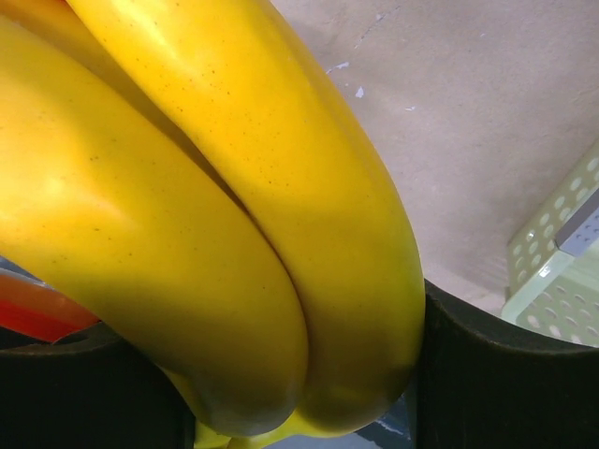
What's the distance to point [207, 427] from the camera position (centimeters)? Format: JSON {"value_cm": 9}
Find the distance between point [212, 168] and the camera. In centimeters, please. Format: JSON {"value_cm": 8}
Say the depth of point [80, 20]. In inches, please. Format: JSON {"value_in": 3}
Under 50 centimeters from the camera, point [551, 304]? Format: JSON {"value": true}
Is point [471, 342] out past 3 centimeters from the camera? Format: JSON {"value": true}
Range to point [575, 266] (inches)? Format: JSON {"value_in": 11}
